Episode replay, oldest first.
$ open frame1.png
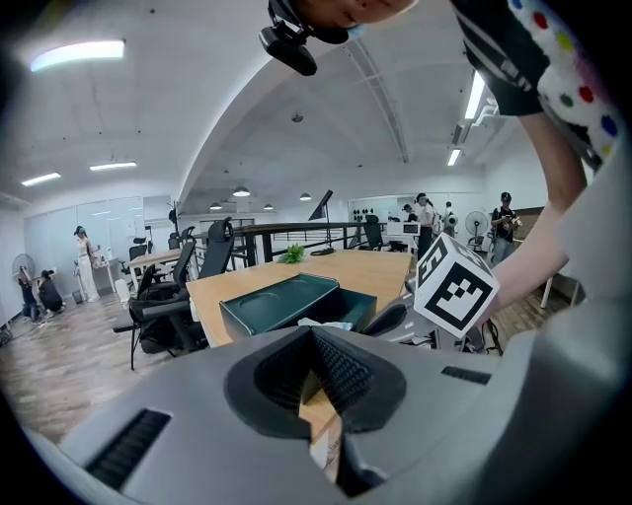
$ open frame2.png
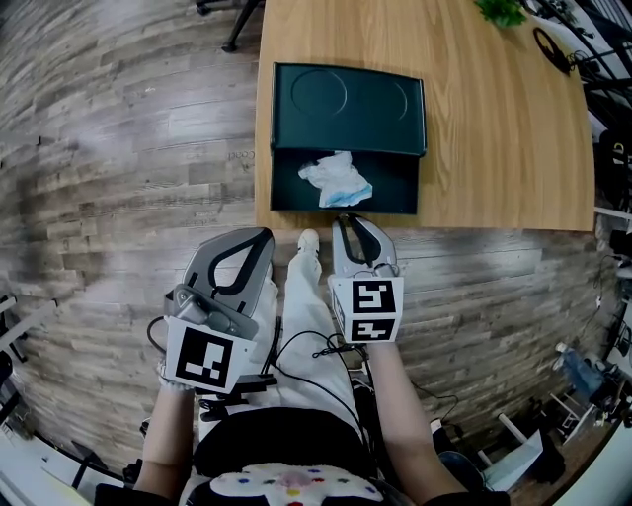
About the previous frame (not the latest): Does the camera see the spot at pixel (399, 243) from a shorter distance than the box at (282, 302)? no
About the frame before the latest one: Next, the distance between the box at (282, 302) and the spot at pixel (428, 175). 670 centimeters
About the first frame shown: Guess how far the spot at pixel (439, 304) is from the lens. 10 centimeters
